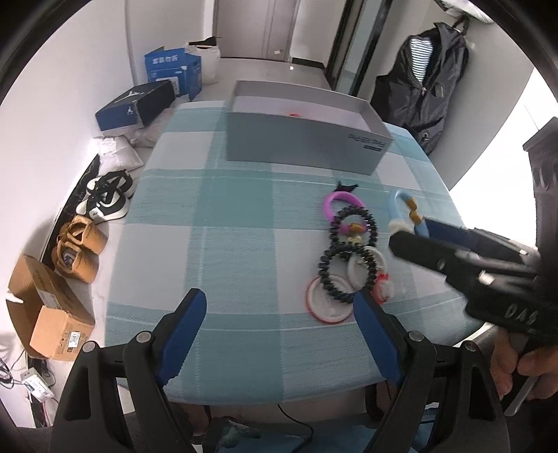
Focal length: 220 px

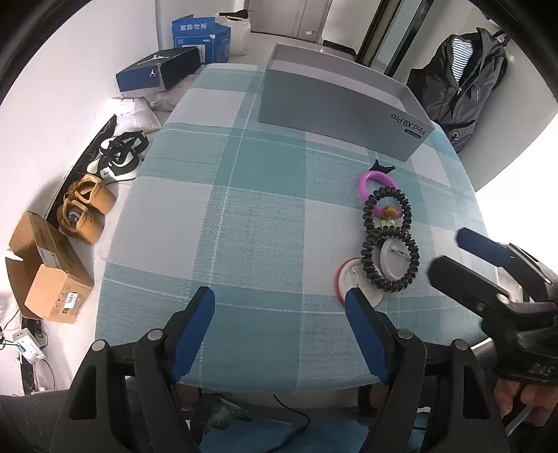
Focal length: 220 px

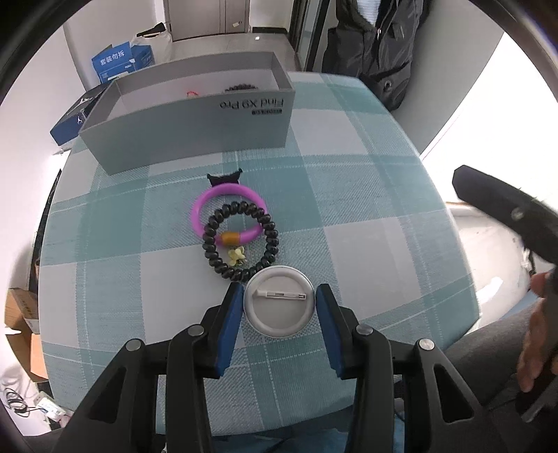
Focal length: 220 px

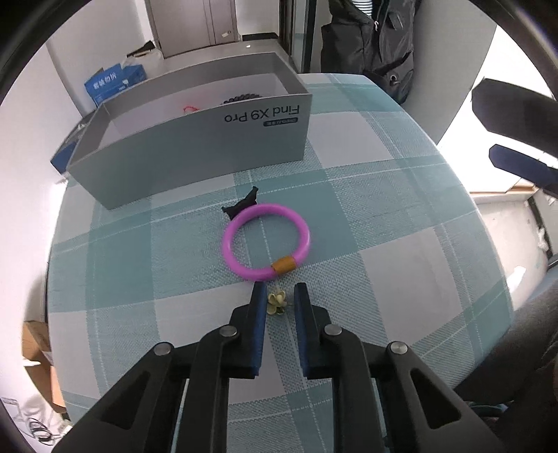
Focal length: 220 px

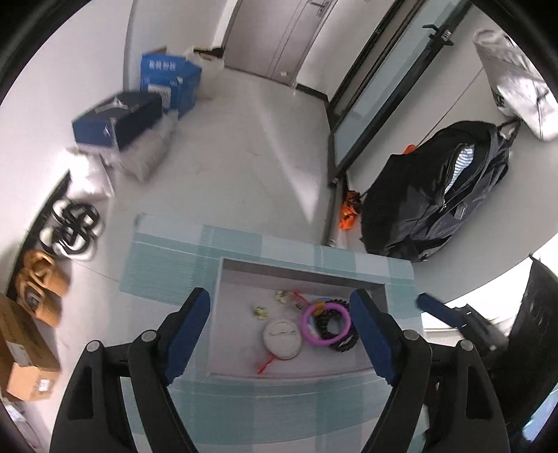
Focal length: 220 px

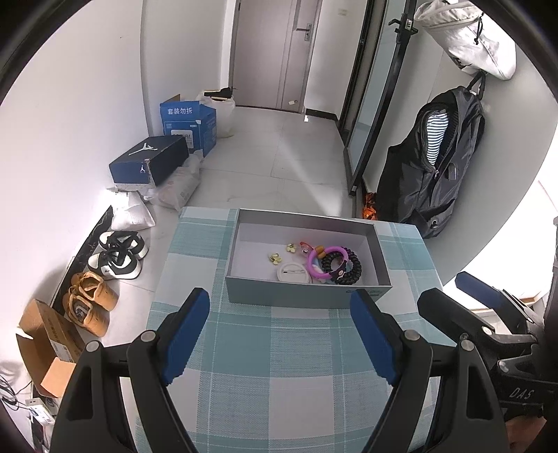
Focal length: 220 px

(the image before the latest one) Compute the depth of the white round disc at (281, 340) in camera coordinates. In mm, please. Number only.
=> 206
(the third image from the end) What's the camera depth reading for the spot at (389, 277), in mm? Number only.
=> 130
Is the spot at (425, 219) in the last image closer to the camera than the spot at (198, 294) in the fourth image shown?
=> no
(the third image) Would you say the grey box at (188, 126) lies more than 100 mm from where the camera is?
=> yes
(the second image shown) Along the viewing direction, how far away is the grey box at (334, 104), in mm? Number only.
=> 167
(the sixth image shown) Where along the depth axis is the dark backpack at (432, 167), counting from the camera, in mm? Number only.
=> 373
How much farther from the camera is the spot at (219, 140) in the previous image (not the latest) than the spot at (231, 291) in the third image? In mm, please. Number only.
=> 883
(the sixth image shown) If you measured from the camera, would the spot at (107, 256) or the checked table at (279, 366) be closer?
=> checked table at (279, 366)
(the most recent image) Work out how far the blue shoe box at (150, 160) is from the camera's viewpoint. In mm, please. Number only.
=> 712
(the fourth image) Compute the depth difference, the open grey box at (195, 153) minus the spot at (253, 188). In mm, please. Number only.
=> -24
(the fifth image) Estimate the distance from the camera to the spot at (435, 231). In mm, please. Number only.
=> 400
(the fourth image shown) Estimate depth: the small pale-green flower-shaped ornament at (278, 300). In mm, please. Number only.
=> 119
